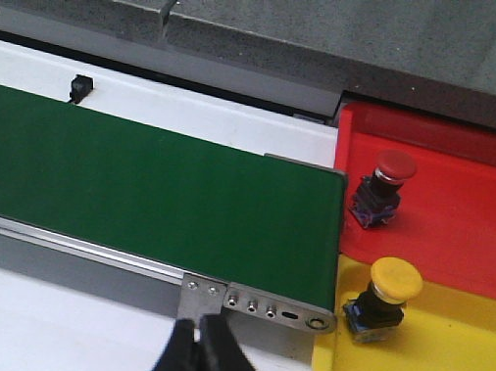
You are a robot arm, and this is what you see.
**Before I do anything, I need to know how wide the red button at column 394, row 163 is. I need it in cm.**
Approximately 3.5 cm.

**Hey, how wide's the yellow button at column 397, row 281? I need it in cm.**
Maybe 3.6 cm.

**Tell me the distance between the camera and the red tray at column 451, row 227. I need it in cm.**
Approximately 50.2 cm.

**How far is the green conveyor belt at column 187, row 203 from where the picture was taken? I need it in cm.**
It's about 39.4 cm away.

